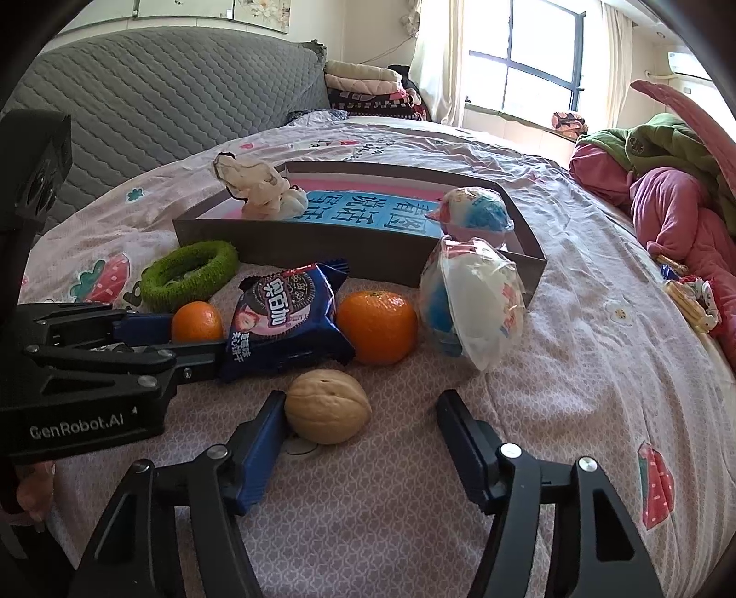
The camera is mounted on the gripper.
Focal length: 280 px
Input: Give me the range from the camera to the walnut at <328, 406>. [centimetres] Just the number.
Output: 10.0
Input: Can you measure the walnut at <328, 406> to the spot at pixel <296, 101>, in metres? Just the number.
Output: 1.600
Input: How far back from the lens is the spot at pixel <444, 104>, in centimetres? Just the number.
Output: 186.3
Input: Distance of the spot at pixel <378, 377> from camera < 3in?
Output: No
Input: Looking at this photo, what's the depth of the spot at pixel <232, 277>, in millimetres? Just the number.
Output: 183
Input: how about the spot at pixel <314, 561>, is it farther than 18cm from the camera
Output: No
